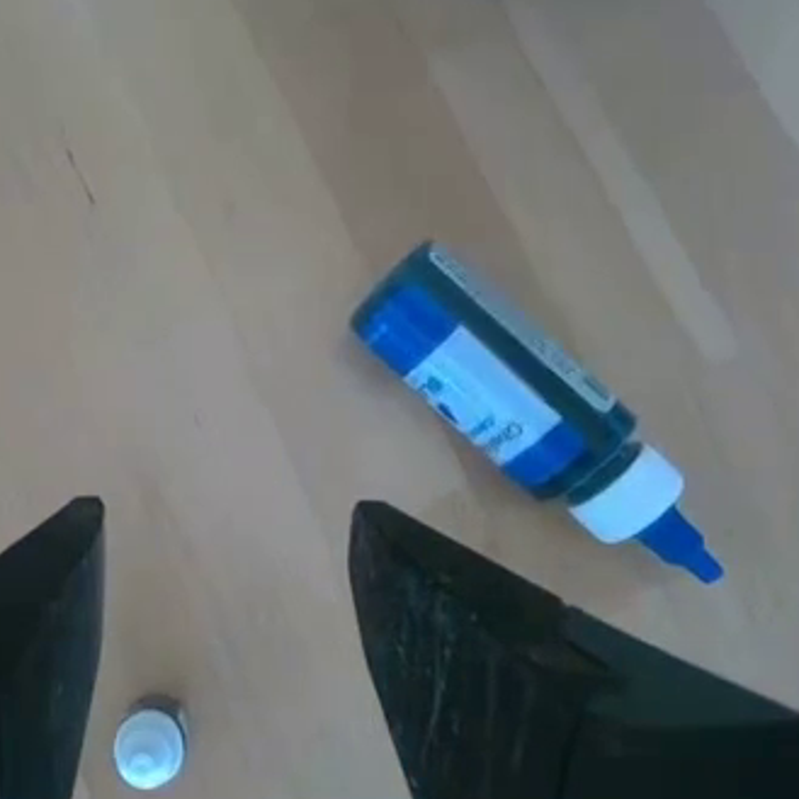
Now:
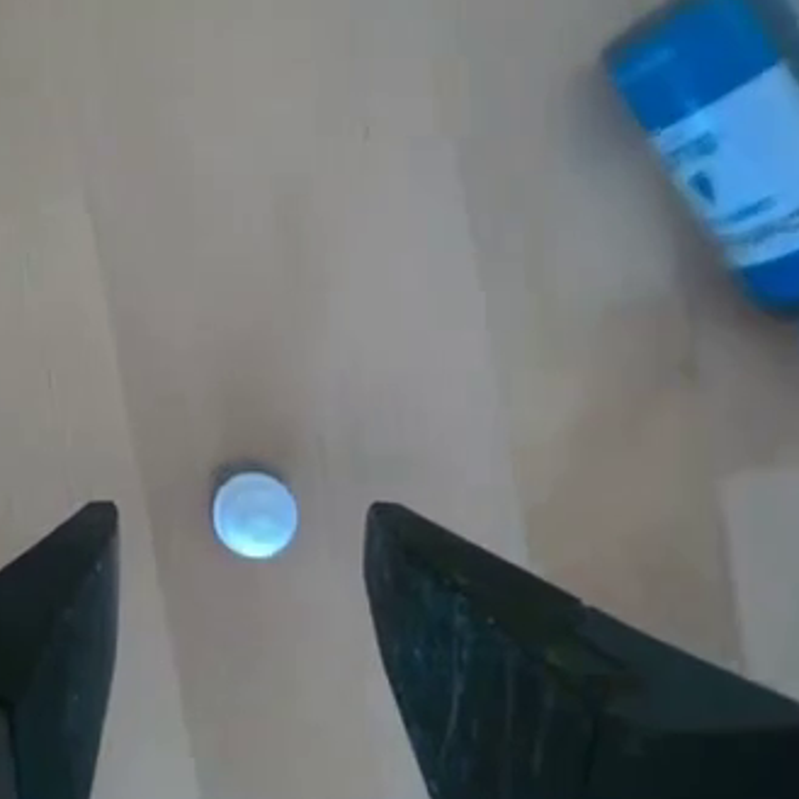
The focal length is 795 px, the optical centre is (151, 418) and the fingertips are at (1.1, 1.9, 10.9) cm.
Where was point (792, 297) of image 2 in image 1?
[538, 483]
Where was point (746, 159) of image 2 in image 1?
[464, 392]
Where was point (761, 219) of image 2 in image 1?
[490, 433]
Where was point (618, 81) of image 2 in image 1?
[366, 342]
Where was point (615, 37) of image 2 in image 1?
[354, 314]
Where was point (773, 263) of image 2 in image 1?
[515, 460]
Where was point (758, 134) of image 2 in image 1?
[465, 375]
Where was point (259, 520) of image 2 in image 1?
[148, 757]
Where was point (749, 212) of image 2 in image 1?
[481, 428]
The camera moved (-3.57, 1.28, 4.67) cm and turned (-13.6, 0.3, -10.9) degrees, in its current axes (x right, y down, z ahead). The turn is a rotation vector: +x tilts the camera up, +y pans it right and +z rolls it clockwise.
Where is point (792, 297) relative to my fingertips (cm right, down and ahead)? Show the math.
In image 1: (538, 483)
Lens distortion: small
With the camera's turn undone = (538, 483) rotated by (13.6, -0.3, 10.9) degrees = (531, 366)
Parallax in x = 531 − 792 = -261 px
Pixels from centre = 531 − 151 = 380 px
Depth = (focal length × move right − pixels from centre × move ahead) ÷ parallax = (795 × (-3.57) − 380 × 4.67) ÷ (-261) = (-2838.15 − 1774.6) ÷ (-261) = -4612.75 ÷ (-261) = 17.7 cm
Right of the camera ≈ 14.5 cm
Down from the camera ≈ -2.7 cm
Offset = (right, down, depth) − fingertips = (14.5, -2.7, 17.7) − (1.1, 1.9, 10.9) = (13.4, -4.6, 6.8) cm
Between the fingers? no
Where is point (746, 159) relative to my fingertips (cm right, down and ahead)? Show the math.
In image 1: (464, 392)
Lens distortion: small
With the camera's turn undone = (464, 392) rotated by (13.6, -0.3, 10.9) degrees = (485, 262)
Parallax in x = 485 − 746 = -261 px
Pixels from centre = 485 − 151 = 334 px
Depth = (focal length × move right − pixels from centre × move ahead) ÷ parallax = (795 × (-3.57) − 334 × 4.67) ÷ (-261) = (-2838.15 − 1559.78) ÷ (-261) = -4397.93 ÷ (-261) = 16.9 cm
Right of the camera ≈ 12.8 cm
Down from the camera ≈ -5.6 cm
Offset = (right, down, depth) − fingertips = (12.8, -5.6, 16.9) − (1.1, 1.9, 10.9) = (11.7, -7.5, 6.0) cm
Between the fingers? no
